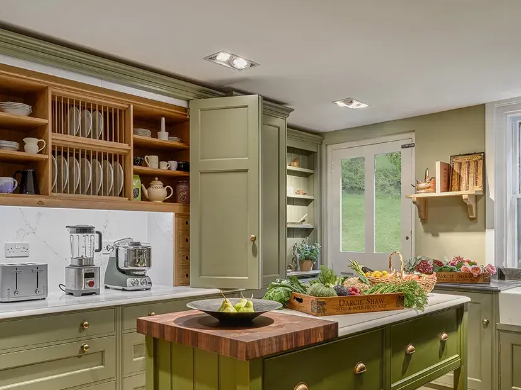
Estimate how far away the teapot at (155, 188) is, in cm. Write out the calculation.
Endpoints: (149, 201), (169, 185)
Physical span ≈ 18.4 cm
Span in pixels = √((169 - 149)² + (201 - 185)²) = 26 px
Focal length ≈ 490 px
Depth = focal length × physical span / span in pixels = 490 × 18.4 / 26 = 346.8 cm
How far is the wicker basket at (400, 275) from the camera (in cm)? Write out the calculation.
Endpoints: (366, 272), (435, 285)
Physical span ≈ 38.0 cm
Span in pixels = √((435 - 366)² + (285 - 272)²) = 70 px
Depth = focal length × physical span / span in pixels = 490 × 38.0 / 70 = 266.0 cm
